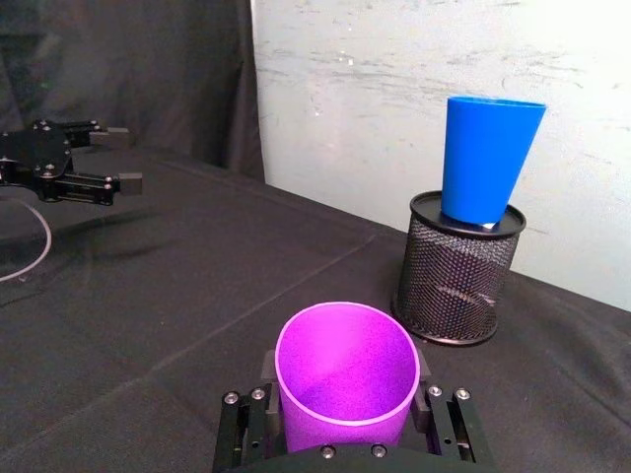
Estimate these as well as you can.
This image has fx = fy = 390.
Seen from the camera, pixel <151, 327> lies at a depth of three hundred three millimetres.
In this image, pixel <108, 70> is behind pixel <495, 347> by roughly four hundred sixteen millimetres.
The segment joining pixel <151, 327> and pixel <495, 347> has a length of two hundred sixty-nine millimetres.
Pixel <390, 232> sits four hundred eighty-six millimetres from the camera.
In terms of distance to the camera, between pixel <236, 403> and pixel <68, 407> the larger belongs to pixel <68, 407>.
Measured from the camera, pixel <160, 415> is two hundred thirty-one millimetres away.
